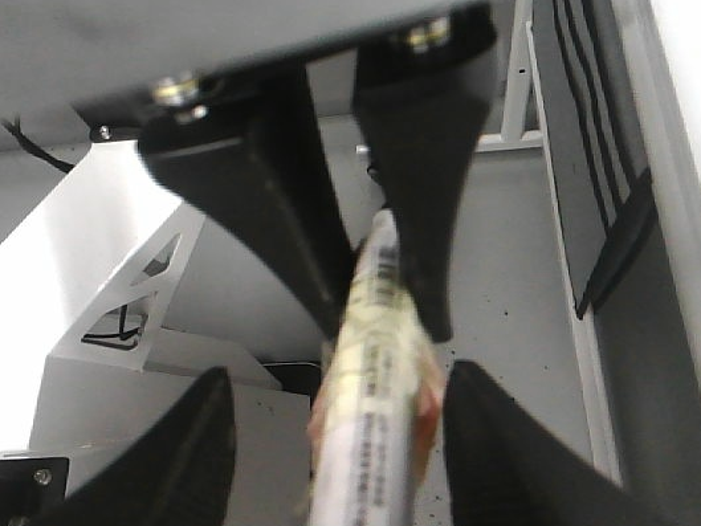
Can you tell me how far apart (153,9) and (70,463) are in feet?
1.27

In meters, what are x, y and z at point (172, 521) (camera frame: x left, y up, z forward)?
(0.021, -0.030, 0.078)

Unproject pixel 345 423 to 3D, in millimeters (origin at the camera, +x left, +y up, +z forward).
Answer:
(1, -25, 104)

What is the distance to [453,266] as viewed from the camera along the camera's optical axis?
1.17 meters

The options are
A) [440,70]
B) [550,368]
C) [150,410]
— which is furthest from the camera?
[550,368]

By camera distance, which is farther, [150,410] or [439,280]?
[150,410]

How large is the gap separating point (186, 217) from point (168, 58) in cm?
42.1

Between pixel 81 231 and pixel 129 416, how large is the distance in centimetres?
18.9

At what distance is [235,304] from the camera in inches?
48.57

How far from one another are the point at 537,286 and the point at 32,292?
0.84 metres

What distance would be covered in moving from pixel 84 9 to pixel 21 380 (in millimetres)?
520

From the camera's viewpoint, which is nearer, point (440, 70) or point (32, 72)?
point (32, 72)

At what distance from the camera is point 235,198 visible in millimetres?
110

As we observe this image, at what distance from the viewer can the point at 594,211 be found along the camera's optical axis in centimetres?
55.1

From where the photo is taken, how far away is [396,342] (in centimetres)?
12.0

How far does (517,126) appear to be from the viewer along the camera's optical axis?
3.703 ft

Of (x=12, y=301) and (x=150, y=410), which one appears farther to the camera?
(x=150, y=410)

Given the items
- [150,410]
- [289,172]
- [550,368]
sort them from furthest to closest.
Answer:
1. [550,368]
2. [150,410]
3. [289,172]

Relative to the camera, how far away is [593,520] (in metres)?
0.07

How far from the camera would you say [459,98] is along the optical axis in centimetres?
9.5

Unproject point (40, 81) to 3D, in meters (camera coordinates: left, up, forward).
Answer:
(0.031, 0.018, 0.065)

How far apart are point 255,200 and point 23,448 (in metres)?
0.47

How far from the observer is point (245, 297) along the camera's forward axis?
4.055 feet
